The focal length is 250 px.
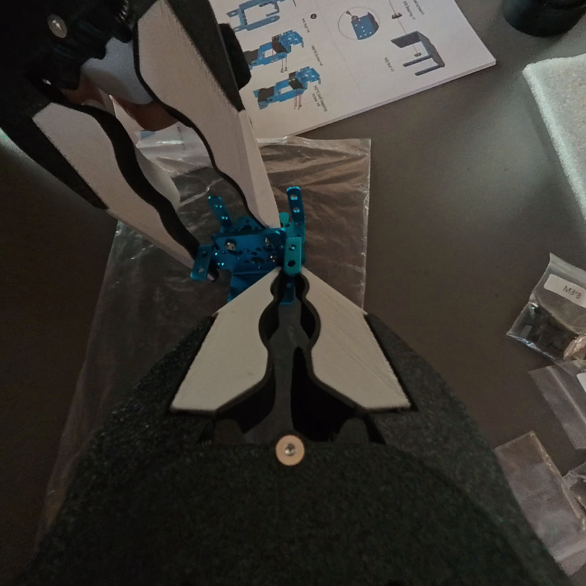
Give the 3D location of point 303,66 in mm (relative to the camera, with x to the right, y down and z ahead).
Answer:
(9, -180, 195)

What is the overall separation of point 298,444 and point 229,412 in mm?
21

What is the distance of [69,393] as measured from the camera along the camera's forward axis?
0.513 ft

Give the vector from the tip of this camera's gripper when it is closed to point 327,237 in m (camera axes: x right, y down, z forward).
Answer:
(0.024, -0.022, 0.014)

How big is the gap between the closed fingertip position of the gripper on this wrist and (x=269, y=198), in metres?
0.043

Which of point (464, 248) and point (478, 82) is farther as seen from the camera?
point (478, 82)

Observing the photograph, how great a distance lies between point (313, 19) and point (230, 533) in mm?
312

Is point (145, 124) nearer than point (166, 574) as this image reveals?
No

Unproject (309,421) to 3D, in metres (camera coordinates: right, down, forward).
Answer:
(0.010, 0.075, 0.143)

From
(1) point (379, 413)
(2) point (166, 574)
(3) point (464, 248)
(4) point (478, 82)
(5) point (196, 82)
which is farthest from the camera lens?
(4) point (478, 82)

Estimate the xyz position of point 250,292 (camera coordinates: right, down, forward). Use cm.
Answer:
(-1.9, 0.0, 10.9)

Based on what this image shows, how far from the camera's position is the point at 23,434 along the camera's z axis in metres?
0.153

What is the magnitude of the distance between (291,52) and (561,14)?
0.192 meters

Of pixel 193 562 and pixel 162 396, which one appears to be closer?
pixel 193 562

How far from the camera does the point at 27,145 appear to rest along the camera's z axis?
0.351 feet

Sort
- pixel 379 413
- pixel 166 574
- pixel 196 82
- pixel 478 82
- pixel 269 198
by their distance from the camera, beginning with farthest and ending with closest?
pixel 478 82
pixel 269 198
pixel 196 82
pixel 379 413
pixel 166 574

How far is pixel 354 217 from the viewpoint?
0.551 feet

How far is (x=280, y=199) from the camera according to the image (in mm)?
175

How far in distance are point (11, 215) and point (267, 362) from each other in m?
0.247

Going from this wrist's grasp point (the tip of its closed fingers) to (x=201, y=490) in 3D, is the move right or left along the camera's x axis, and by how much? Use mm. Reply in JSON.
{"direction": "left", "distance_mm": 16}

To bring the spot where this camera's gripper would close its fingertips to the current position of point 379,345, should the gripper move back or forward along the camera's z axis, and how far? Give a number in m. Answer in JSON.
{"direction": "back", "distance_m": 0.071}

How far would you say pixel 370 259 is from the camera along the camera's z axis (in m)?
0.161

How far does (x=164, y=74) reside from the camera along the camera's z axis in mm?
97

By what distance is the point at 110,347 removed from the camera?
16.1 centimetres

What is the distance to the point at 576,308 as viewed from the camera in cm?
14.2

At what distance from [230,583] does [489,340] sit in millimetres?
167

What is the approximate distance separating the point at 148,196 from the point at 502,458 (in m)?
0.233
